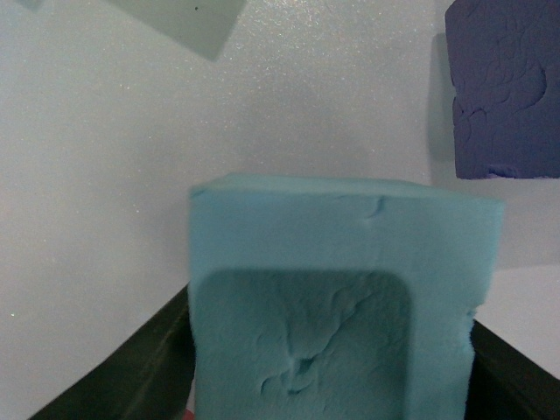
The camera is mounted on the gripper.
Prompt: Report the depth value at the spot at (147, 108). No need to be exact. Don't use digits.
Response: Fourteen centimetres.

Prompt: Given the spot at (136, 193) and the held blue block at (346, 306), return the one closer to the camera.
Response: The held blue block at (346, 306).

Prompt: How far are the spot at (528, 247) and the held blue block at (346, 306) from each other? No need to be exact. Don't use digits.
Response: Eleven centimetres.

